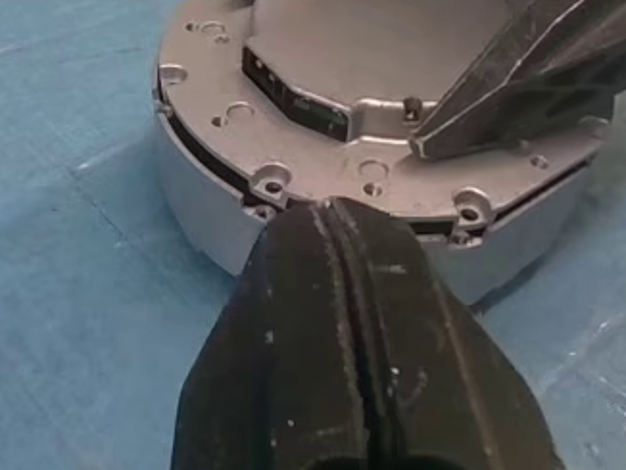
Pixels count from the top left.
Based on this photo, what's the distance between the housing wall at (219, 219) and pixel (56, 327)? Answer in a sentence.
My estimate is 4.0 cm.
Camera-to-housing wall at (219, 219) range? Answer in a sentence.
I'd estimate 14.2 cm.
Calculate the distance from pixel (557, 164) to pixel (196, 48). Answer in a sentence.
It's about 7.3 cm.
What is the true 3D distance from pixel (350, 300) to pixel (262, 0)? Answer in a sentence.
My estimate is 9.6 cm.
How far is pixel (56, 327) from me, looking through this camera? Tell me briefly.
Around 14.8 cm.
What depth does the camera see pixel (262, 0) at? Answer in a sentence.
It's 15.3 cm away.
Tell me the distance from the viewpoint to pixel (527, 14). Tell me briefly.
Somewhere near 12.6 cm.
How much is the distance from pixel (457, 144) to pixel (527, 14)? Tell me briefly.
Around 2.4 cm, point to point.
